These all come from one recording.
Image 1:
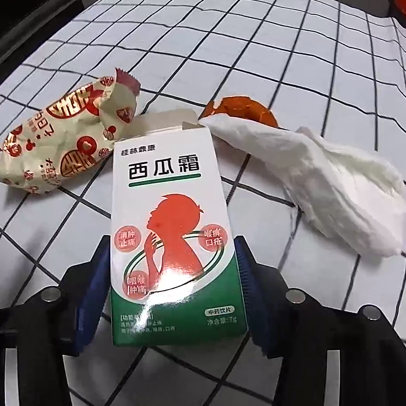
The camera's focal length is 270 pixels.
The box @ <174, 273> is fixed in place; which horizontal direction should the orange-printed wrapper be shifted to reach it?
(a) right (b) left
(a) right
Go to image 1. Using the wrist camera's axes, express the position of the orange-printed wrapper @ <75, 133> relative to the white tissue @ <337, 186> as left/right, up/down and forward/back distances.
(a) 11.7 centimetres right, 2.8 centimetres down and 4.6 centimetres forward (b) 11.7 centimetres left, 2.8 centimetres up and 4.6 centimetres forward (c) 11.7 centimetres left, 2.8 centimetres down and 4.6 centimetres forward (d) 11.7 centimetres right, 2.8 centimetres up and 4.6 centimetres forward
(b) 11.7 centimetres left, 2.8 centimetres up and 4.6 centimetres forward
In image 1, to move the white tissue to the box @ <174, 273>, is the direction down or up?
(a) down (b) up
(a) down
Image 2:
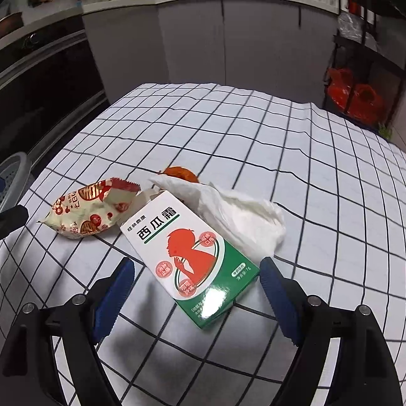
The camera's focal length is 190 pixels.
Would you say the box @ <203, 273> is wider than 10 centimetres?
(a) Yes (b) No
(b) No
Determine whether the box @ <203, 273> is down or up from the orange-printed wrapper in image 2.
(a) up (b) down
(b) down
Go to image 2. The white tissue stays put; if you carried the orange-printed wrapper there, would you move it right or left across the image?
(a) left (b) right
(b) right
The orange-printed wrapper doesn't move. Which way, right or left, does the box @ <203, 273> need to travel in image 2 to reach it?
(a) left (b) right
(a) left
